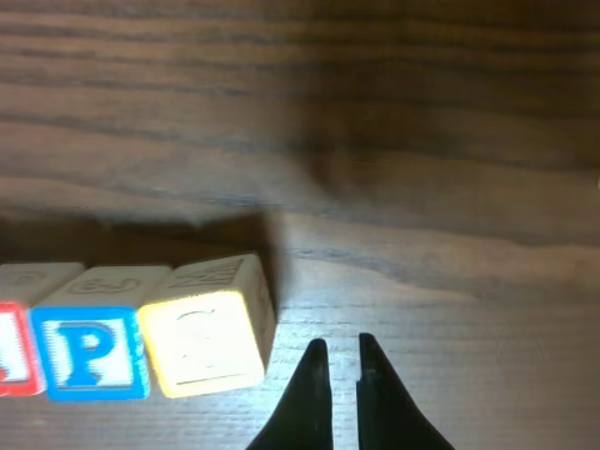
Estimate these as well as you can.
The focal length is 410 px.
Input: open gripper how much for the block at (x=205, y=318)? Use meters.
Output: Approximately 0.039 metres.
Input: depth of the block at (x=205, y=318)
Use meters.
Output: Approximately 0.110 metres.
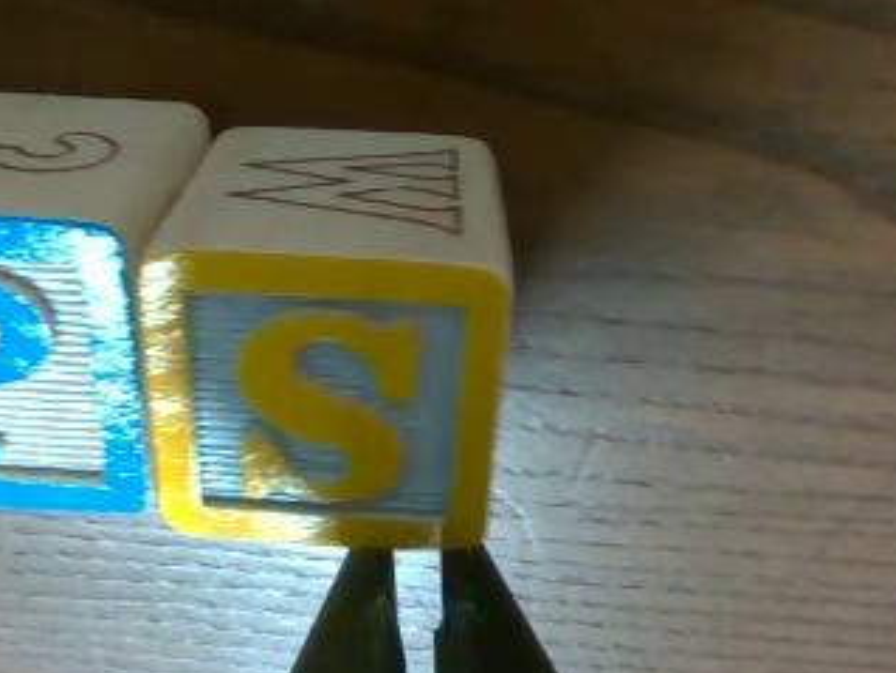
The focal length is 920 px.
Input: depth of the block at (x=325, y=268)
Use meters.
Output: Approximately 0.072 metres.
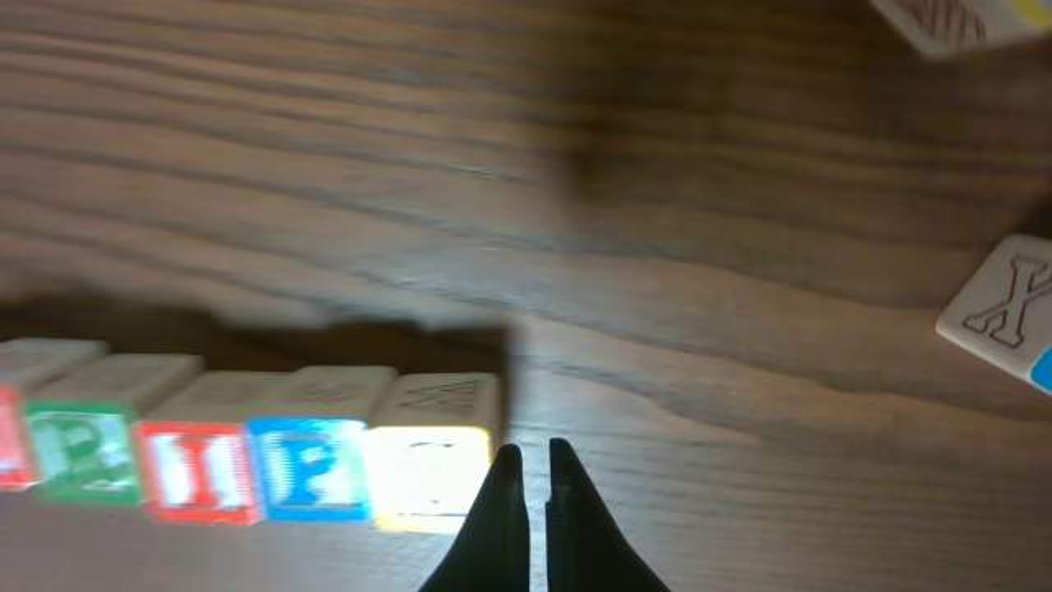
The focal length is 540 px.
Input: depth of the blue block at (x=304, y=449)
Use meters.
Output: Approximately 0.131 metres.
